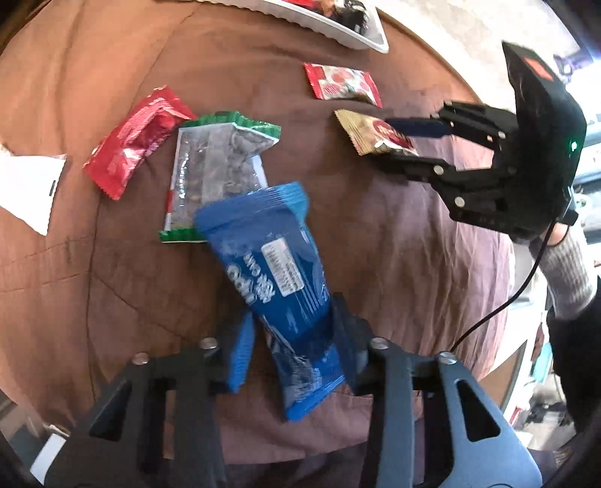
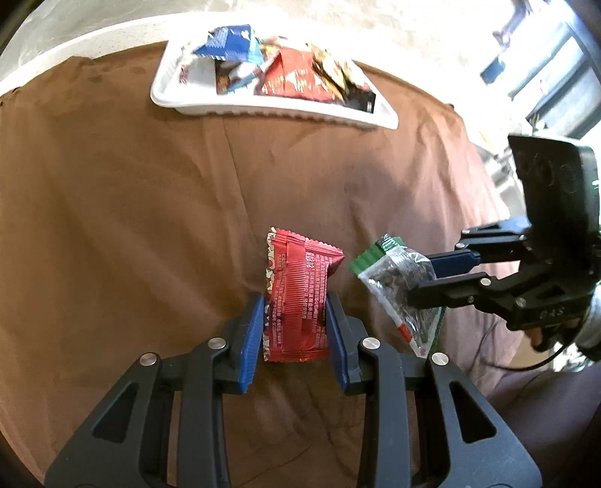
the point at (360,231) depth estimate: 19.2 cm.
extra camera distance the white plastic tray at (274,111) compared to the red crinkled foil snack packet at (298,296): 9.2 cm.
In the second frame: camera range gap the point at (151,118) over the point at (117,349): 6.4 cm.
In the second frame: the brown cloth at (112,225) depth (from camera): 12.2 cm.
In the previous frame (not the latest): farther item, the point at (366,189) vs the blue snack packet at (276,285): The point at (366,189).
